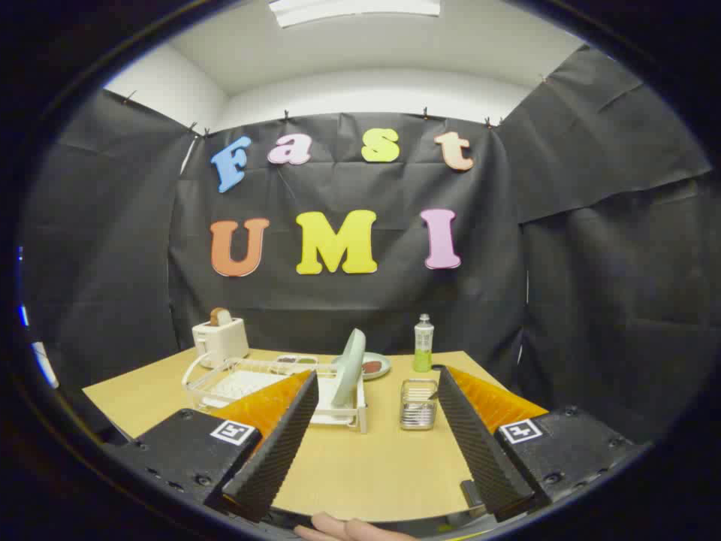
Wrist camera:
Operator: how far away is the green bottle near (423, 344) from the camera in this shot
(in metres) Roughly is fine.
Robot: Approx. 0.69 metres.
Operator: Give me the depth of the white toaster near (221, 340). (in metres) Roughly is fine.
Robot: Approx. 0.66 metres.
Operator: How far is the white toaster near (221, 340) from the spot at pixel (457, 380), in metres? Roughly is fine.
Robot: Approx. 0.76 metres.
